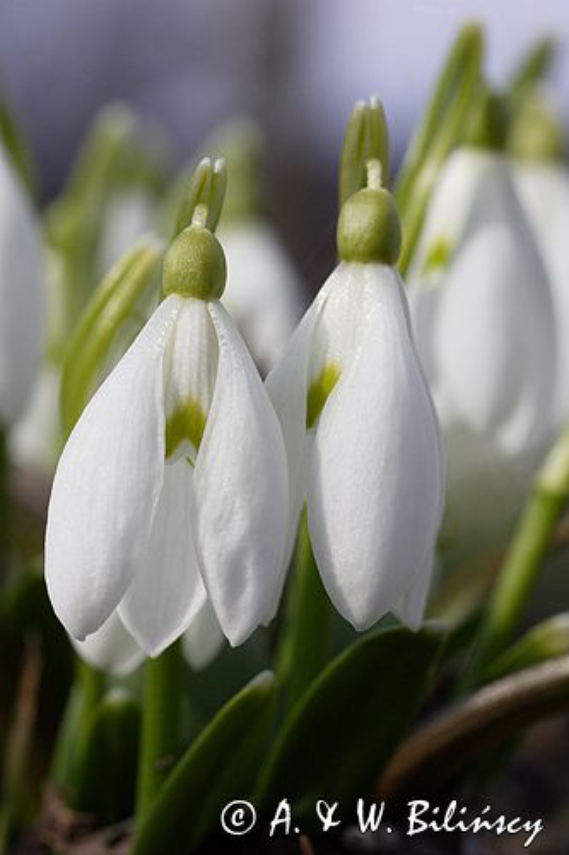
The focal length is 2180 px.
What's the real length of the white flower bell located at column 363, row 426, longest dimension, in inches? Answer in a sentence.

In real life, the white flower bell located at column 363, row 426 is about 1.1 inches long.

